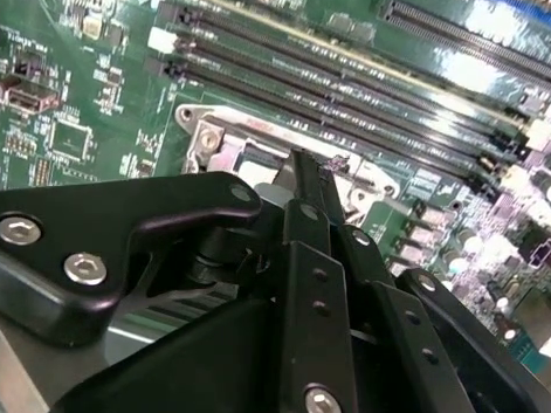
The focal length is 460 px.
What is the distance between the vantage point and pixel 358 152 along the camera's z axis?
0.199m

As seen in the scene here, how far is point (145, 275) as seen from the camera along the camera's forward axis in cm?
9.6

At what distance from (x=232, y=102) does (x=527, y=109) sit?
12.1 cm

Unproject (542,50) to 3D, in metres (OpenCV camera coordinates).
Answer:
(0.104, -0.061, 0.181)

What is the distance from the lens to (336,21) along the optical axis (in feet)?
0.582

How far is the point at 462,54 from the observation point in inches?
7.06

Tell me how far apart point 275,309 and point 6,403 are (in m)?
0.045

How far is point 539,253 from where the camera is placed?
208mm

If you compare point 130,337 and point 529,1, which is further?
point 130,337

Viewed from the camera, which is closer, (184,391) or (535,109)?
(184,391)

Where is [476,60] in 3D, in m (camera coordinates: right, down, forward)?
(0.077, -0.056, 0.178)

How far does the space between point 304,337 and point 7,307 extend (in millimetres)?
45

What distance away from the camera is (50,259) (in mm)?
69

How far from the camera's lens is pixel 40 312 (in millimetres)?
66

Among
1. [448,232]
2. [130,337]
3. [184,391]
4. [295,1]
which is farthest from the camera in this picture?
[130,337]

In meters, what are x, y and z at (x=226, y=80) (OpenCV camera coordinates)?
(-0.020, -0.050, 0.184)

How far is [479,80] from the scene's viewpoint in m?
0.185

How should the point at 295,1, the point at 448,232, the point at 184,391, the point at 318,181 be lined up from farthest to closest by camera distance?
the point at 448,232, the point at 295,1, the point at 318,181, the point at 184,391

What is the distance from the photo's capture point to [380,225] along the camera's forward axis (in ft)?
0.708

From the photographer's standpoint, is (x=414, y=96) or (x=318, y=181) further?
(x=414, y=96)

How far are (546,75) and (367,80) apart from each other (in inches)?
2.62

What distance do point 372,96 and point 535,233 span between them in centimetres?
10.0

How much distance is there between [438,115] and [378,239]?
63mm
